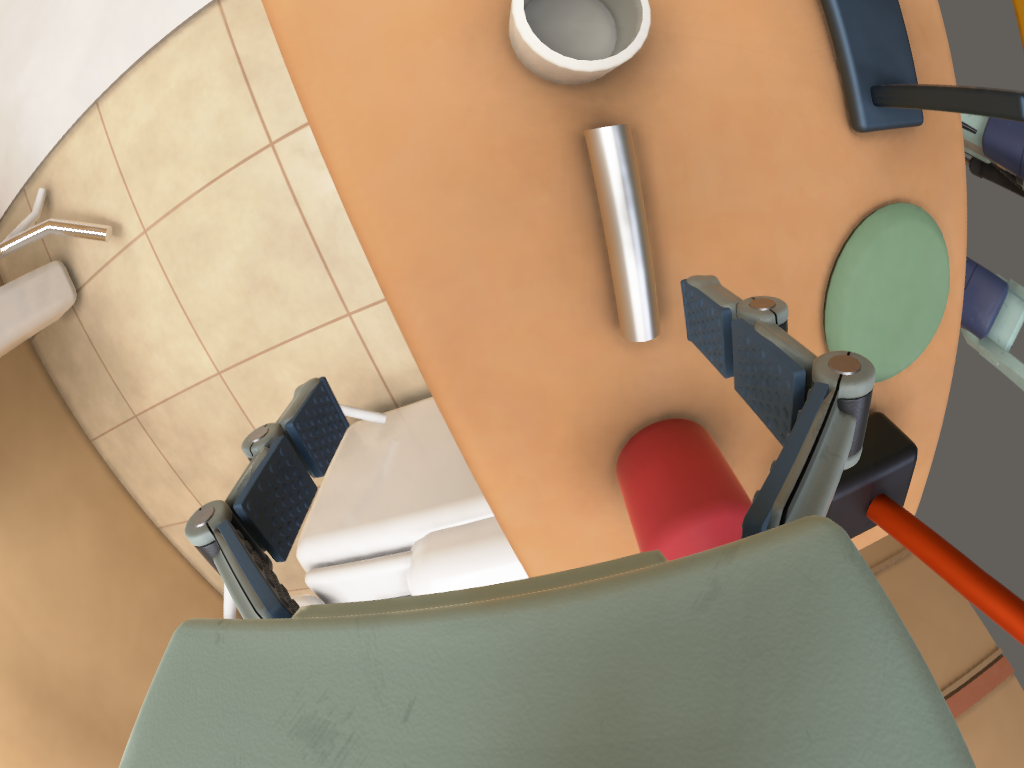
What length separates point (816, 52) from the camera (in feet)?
0.517

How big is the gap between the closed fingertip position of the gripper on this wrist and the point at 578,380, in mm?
85

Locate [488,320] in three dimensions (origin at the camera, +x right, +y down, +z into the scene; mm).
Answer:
(-12, -31, 228)

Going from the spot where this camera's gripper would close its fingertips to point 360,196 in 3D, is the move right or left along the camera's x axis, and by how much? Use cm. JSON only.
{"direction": "left", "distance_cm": 6.7}

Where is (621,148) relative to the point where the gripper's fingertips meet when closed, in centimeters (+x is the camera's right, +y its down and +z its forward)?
(4.8, -8.7, 0.1)

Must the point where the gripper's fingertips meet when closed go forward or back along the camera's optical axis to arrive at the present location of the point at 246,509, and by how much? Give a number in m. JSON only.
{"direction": "back", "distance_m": 0.060}

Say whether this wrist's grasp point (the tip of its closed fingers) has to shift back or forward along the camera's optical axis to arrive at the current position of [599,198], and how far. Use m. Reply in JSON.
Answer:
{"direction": "forward", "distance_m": 0.020}

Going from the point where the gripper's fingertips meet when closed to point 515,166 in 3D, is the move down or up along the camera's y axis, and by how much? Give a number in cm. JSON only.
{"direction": "up", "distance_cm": 8.7}

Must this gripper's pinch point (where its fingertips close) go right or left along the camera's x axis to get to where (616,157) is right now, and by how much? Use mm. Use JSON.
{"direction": "right", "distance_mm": 46}

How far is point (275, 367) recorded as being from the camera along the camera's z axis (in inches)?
43.81

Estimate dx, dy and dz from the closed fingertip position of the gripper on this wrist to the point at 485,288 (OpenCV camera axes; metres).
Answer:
(-0.010, -0.036, 0.050)

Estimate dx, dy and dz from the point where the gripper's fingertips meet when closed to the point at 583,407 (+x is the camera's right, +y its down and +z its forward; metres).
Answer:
(0.043, 0.023, 0.084)

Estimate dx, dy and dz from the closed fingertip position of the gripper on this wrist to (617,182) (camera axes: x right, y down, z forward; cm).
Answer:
(4.7, -7.4, 0.8)

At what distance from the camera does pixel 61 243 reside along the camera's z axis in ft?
2.875

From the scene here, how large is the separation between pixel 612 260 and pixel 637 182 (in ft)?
0.123

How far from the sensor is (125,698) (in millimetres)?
931

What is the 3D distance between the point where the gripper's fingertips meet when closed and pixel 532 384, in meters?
0.078

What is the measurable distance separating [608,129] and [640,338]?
0.097 meters

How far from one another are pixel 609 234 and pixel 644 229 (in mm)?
16

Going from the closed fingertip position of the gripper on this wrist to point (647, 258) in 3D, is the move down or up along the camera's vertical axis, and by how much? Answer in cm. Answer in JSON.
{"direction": "up", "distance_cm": 4.6}
